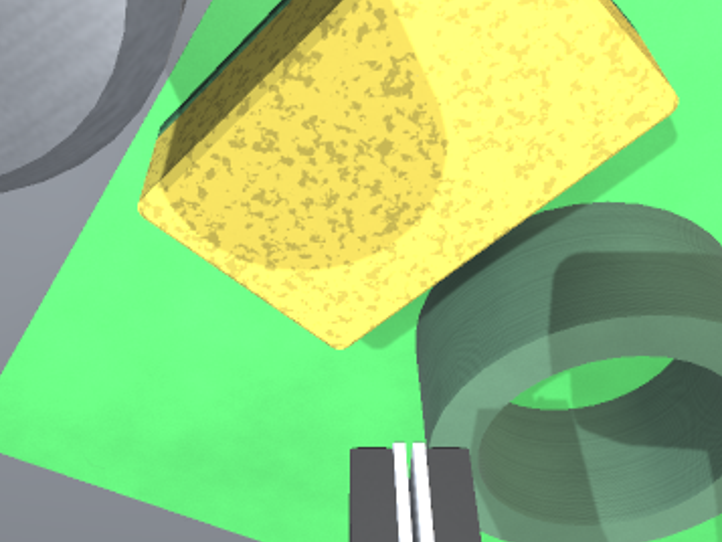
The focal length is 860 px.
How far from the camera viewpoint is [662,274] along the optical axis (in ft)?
0.74

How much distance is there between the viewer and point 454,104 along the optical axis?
7.29 inches

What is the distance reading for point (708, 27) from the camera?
0.711 ft

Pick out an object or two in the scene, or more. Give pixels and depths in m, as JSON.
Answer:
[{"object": "sponge", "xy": [405, 102], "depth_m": 0.185}]

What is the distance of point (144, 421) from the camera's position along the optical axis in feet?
1.00

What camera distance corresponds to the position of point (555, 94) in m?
0.18

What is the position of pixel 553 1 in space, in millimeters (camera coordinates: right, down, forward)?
(38, -53, 171)

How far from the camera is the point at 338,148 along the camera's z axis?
0.628 ft

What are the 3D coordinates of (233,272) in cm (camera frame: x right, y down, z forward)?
(-3.2, 0.0, 21.3)

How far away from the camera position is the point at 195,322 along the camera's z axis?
275 mm

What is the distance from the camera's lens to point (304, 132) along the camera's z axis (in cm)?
18.8
